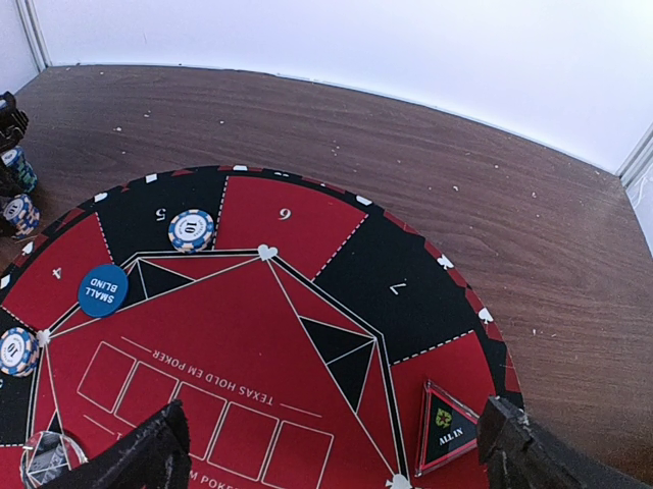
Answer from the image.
Question: From where the camera stands, is the spot at [367, 331] or the spot at [281, 42] closer?
(A) the spot at [367, 331]
(B) the spot at [281, 42]
Answer: A

Question: What distance separates the spot at [367, 331] from the spot at [194, 264]?
(A) 0.147 m
(B) 0.304 m
Answer: A

Question: What distance is there between the spot at [281, 42] and the spot at [270, 25]?
(A) 0.030 m
(B) 0.014 m
Answer: A

Question: depth from camera for the spot at [270, 25]
(A) 0.430 m
(B) 0.302 m
Answer: A

Question: Is the spot at [194, 264] further away from the camera than the spot at [233, 115]?
(A) No
(B) Yes
Answer: A

Question: Work out how far the spot at [407, 363] is from the camera's viewpoint.
(A) 0.465 m
(B) 0.237 m
Answer: B

Question: how far is the spot at [233, 115] from the spot at [549, 151] in real life
(A) 0.664 m
(B) 0.453 m
Answer: B

